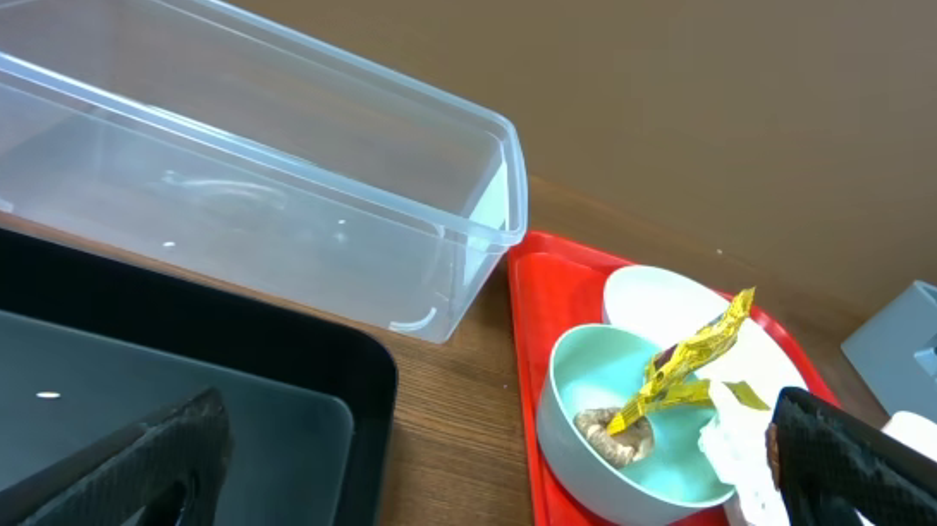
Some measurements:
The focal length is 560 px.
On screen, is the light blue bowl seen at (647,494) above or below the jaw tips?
In the picture, the light blue bowl seen at (647,494) is below the jaw tips.

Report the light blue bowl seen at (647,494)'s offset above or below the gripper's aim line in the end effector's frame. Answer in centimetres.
For the arm to point straight at the light blue bowl seen at (647,494), its up/down shift in the tool frame is 15.7cm down.

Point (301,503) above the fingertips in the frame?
No.

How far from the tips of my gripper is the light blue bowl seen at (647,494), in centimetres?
The light blue bowl seen at (647,494) is 20.0cm away.

